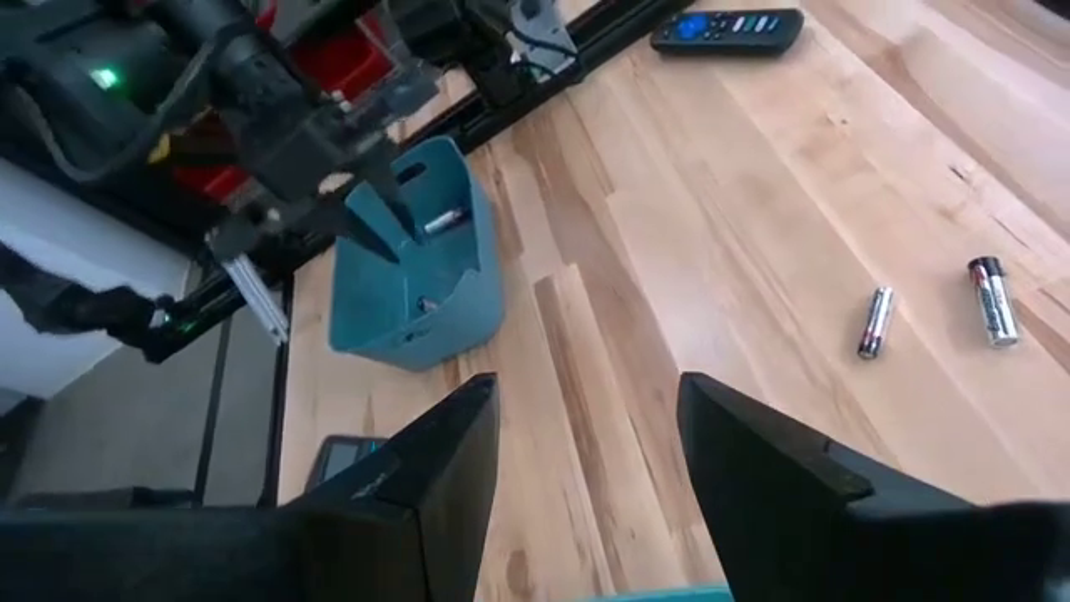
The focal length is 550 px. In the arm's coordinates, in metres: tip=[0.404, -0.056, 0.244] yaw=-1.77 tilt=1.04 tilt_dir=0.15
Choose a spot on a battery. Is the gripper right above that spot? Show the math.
Battery: pixel (987, 270)
Going straight down, the gripper lands at: (797, 563)
Offset right in the image: about 0.136 m
Offset up in the image: about 0.139 m
Image right, in the arm's axes = (cos(yaw), sin(yaw)) = (cos(-1.77), sin(-1.77)) = (-0.198, -0.980)
Image up, in the arm's axes = (-sin(yaw), cos(yaw)) = (0.980, -0.198)
Move = offset right * image right + offset up * image up = 0.136 * (-0.198, -0.980) + 0.139 * (0.980, -0.198) = (0.109, -0.161) m
Goal = tip + move = (0.404, -0.056) + (0.109, -0.161) = (0.513, -0.217) m
Length of the move = sqrt(0.109^2 + (-0.161)^2) = 0.194 m
Lined up (within 0.02 m)? 0.194 >= 0.02, so no
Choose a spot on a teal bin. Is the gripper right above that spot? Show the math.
Teal bin: pixel (443, 308)
Going straight down, the gripper lands at: (797, 563)
Offset right in the image: about -0.206 m
Offset up in the image: about 0.189 m
Image right, in the arm's axes = (cos(yaw), sin(yaw)) = (cos(-1.77), sin(-1.77)) = (-0.198, -0.980)
Image up, in the arm's axes = (-sin(yaw), cos(yaw)) = (0.980, -0.198)
Move = offset right * image right + offset up * image up = -0.206 * (-0.198, -0.980) + 0.189 * (0.980, -0.198) = (0.226, 0.164) m
Goal = tip + move = (0.404, -0.056) + (0.226, 0.164) = (0.630, 0.108) m
Length of the move = sqrt(0.226^2 + 0.164^2) = 0.279 m
Lined up (within 0.02 m)? 0.279 >= 0.02, so no
